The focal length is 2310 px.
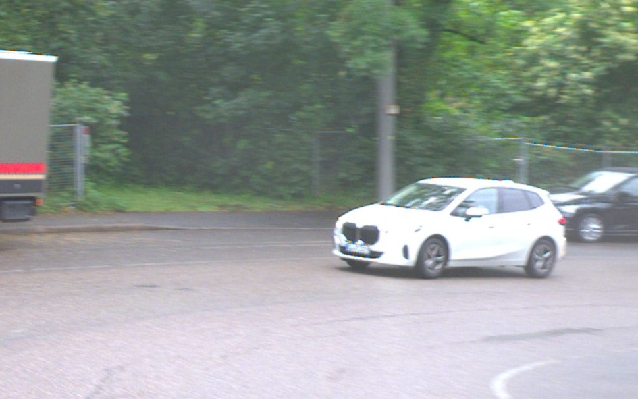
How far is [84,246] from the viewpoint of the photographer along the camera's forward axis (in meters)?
35.8

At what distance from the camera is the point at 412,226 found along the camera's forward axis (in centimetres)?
3688

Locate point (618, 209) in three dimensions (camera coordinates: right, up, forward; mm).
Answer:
(6101, -207, 46899)

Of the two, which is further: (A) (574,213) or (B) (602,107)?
(B) (602,107)

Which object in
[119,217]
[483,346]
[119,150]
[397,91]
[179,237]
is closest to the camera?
[483,346]

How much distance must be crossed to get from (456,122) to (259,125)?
4.65 metres

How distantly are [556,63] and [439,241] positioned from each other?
1885 cm

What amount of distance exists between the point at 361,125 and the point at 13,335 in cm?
2843

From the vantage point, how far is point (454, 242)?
37.0m

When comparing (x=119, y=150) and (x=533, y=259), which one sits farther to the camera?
(x=119, y=150)

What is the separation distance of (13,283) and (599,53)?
2751 cm

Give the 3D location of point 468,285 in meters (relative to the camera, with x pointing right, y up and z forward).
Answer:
(2.18, -1.25, 33.68)

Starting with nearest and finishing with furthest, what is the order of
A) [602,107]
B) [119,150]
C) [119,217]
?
[119,217]
[119,150]
[602,107]

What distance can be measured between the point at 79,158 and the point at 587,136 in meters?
14.2

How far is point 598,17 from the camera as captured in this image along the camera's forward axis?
54.0m

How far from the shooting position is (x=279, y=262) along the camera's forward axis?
117 ft

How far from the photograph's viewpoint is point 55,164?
3633 cm

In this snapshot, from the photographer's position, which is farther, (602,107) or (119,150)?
(602,107)

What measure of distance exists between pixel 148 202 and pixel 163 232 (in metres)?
5.12

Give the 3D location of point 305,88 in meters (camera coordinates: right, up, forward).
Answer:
(-0.29, 2.38, 49.78)

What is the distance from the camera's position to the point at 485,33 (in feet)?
170

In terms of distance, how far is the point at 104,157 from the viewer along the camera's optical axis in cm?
4415

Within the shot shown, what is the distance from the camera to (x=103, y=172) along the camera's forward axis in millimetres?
44064
